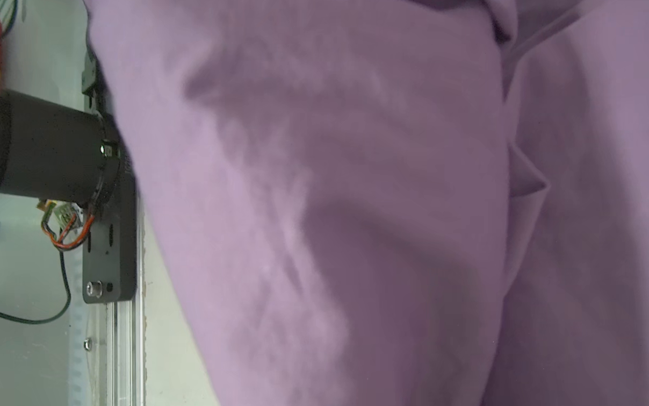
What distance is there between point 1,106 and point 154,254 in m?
0.123

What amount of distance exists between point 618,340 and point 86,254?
1.073 feet

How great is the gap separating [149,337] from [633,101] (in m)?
0.265

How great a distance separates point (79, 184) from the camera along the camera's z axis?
262 millimetres

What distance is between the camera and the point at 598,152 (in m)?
0.082

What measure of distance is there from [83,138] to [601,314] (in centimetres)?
30.2

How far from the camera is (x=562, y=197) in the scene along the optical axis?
86 millimetres

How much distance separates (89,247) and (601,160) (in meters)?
0.323

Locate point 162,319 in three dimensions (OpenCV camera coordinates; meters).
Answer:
(-0.107, 0.072, 0.230)

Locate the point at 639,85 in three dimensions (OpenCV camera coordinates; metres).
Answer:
(0.067, -0.023, 0.080)

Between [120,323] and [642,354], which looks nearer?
[642,354]

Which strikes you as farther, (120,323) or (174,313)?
(120,323)

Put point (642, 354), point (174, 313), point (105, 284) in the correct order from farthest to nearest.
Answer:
1. point (105, 284)
2. point (174, 313)
3. point (642, 354)

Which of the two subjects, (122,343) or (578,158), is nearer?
(578,158)

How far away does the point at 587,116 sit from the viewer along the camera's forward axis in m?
0.084

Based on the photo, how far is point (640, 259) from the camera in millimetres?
75

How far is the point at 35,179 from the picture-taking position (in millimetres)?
244

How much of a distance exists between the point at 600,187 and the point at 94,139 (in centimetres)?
29.6

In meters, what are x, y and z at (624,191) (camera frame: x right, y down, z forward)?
(0.064, -0.002, 0.078)

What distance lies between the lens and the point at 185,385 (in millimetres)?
209

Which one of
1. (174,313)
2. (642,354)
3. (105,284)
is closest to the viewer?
(642,354)

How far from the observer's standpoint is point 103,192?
0.874 ft

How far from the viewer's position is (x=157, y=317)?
23.3 centimetres
